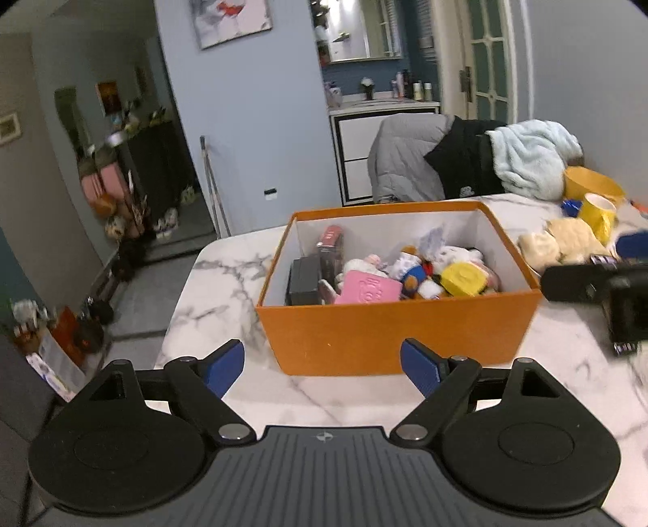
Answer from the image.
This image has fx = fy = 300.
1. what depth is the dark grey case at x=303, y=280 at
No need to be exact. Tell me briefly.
38 cm or so.
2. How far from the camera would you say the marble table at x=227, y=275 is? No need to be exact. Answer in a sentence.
I'd estimate 55 cm.
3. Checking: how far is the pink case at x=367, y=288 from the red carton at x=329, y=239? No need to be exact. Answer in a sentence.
It comes to 11 cm.
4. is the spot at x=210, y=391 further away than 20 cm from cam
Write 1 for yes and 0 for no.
0
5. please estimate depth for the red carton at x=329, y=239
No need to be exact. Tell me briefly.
42 cm or so.
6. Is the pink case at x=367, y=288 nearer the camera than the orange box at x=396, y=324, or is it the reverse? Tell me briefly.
Should be the orange box.
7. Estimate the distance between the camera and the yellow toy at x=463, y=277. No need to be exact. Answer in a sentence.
Its depth is about 33 cm.
